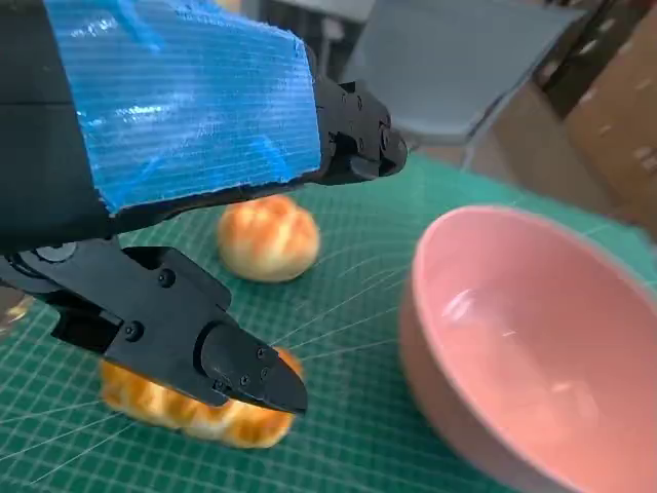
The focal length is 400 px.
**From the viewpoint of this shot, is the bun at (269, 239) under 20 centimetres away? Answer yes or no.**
No

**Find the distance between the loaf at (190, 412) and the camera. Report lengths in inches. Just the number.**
8.3

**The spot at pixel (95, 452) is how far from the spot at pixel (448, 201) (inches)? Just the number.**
15.6

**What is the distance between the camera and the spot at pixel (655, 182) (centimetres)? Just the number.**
160.1

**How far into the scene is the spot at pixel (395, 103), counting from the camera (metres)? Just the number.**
0.919

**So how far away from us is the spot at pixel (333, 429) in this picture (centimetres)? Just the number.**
25.6

